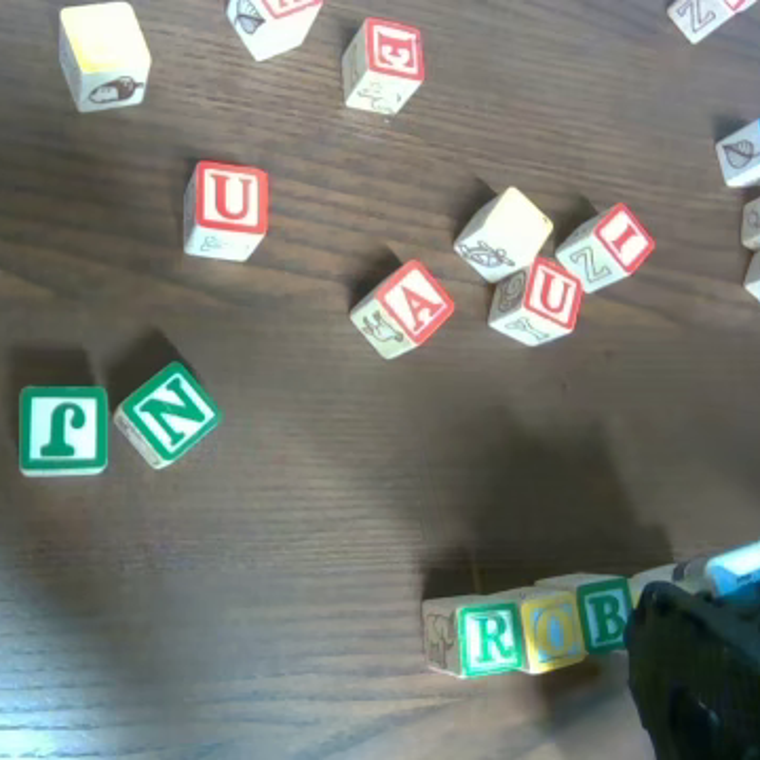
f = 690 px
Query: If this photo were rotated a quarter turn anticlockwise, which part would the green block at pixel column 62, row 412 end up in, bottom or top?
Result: bottom
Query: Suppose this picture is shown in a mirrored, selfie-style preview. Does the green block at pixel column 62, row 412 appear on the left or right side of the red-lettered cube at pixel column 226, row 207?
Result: right
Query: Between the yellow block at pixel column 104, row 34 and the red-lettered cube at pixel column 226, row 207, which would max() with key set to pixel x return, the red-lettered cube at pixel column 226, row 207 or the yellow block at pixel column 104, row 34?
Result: the red-lettered cube
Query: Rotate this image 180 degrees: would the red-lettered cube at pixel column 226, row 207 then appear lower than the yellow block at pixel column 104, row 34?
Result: no
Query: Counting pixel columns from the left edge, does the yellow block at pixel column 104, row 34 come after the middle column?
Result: no
